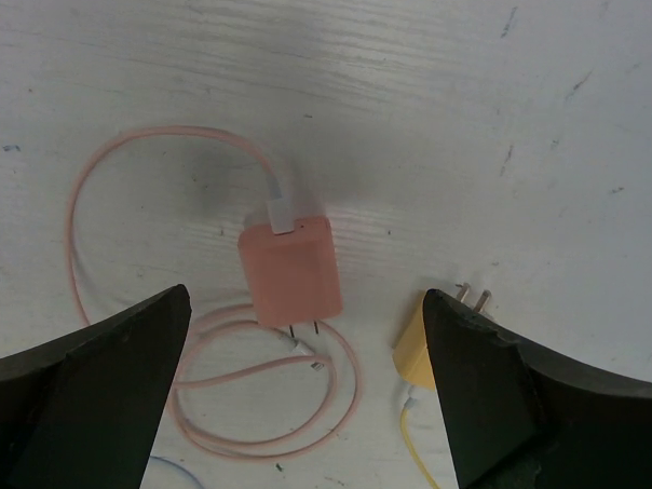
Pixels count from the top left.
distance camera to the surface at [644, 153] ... 0.205 m
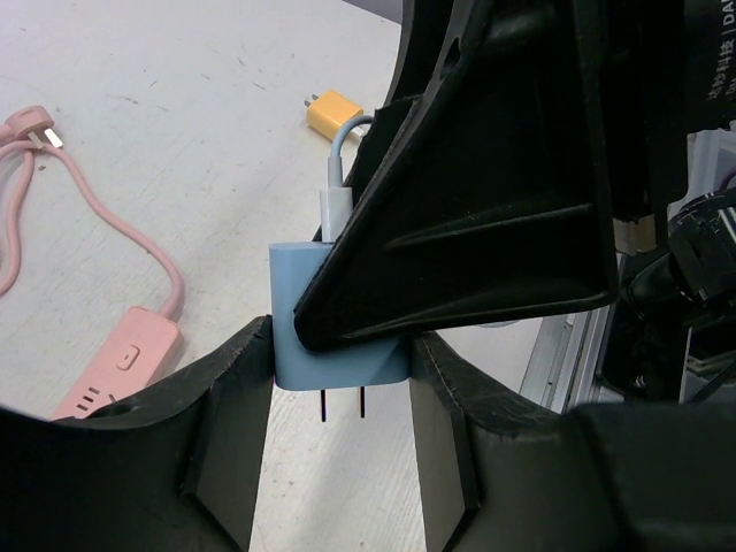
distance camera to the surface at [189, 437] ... 0.074 m
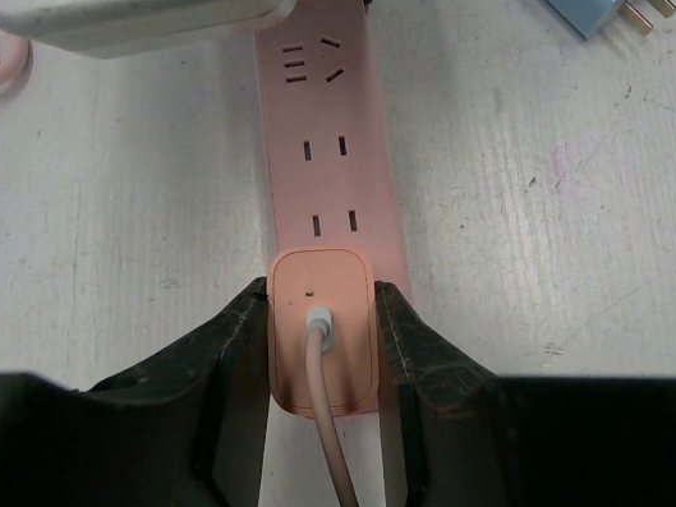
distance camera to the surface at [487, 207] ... 0.199 m
